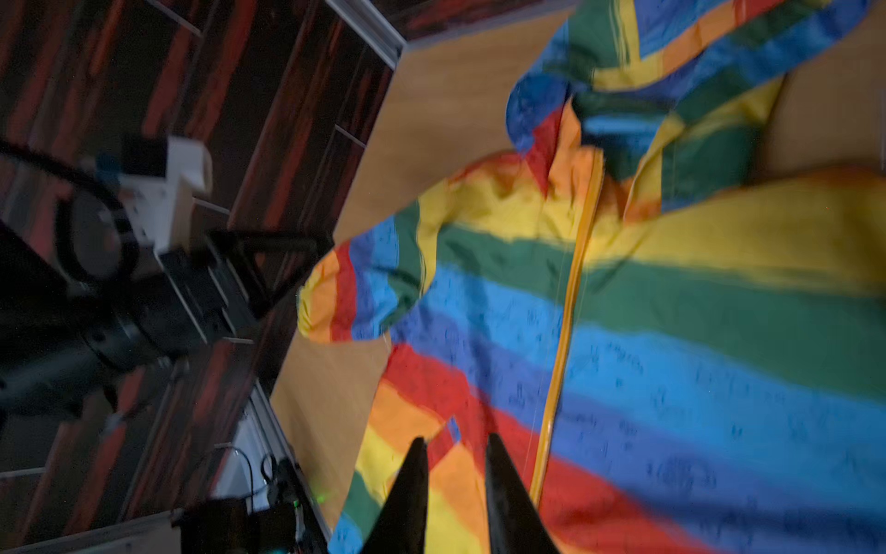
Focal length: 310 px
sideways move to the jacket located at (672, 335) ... right: 6 inches
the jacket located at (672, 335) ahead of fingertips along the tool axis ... 5 inches
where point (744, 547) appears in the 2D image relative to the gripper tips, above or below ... below
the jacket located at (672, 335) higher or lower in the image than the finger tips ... higher
